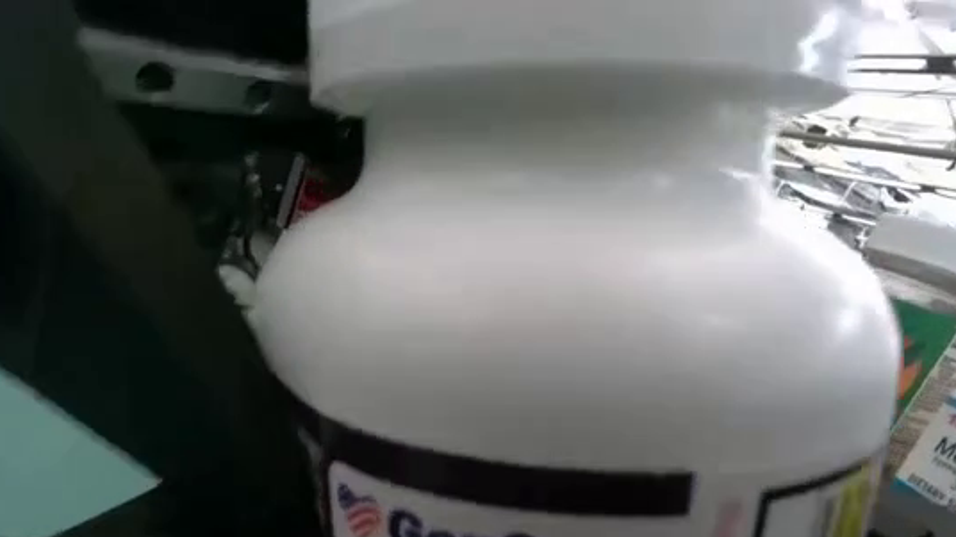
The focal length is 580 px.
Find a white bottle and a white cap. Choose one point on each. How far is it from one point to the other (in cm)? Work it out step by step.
White bottle: at (582, 346), depth ≈ 5.0 cm
White cap: at (384, 41), depth ≈ 5.7 cm
Offset in the image plane ≈ 3.5 cm
Depth offset = 5.7 − 5.0 = 0.7 cm
Straight-line distance = √(offset in the image plane² + depth offset²) = √(3.5² + 0.7²) = 3.6 cm
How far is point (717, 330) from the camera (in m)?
0.05
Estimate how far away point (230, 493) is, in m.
0.06
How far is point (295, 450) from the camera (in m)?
0.06
